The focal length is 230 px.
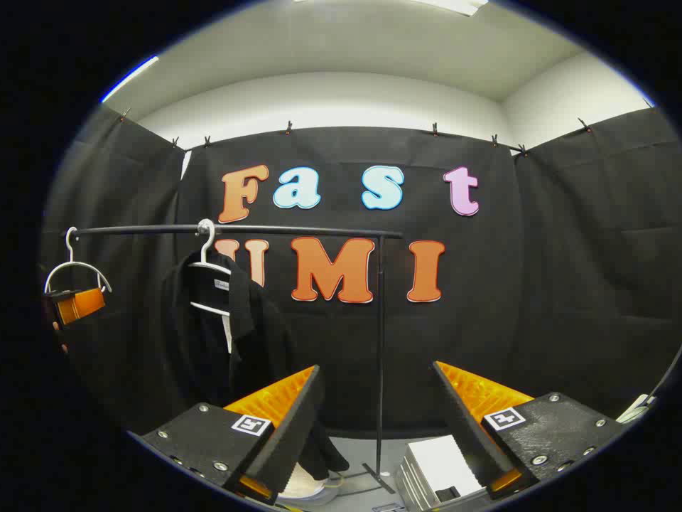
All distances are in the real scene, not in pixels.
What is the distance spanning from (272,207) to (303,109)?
0.79 meters

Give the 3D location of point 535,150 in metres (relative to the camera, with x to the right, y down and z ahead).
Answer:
(1.098, -0.734, 0.816)

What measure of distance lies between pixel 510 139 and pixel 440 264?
1470mm

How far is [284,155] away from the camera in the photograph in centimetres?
111.4

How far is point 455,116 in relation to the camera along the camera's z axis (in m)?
1.25

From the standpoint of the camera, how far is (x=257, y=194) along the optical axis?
43.75 inches

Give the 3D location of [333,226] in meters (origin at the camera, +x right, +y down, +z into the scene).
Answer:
(-0.037, -0.156, 1.057)

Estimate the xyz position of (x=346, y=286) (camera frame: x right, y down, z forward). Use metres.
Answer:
(0.023, 0.159, 1.025)

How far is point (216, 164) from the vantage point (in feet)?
3.81

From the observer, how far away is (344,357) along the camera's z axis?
40.60 inches

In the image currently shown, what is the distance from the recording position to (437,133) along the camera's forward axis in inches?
40.48

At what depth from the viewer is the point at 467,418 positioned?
0.06 metres

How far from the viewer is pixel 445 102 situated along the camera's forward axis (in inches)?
49.27

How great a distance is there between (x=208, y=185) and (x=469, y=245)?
4.983ft

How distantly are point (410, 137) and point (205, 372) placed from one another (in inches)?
55.08

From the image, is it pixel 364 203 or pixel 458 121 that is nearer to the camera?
pixel 364 203

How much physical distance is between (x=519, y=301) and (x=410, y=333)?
26.13 inches

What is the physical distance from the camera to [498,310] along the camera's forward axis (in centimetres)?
95.4

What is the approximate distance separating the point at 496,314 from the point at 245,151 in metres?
1.77

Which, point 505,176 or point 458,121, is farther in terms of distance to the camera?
point 458,121

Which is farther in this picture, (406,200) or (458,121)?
(458,121)
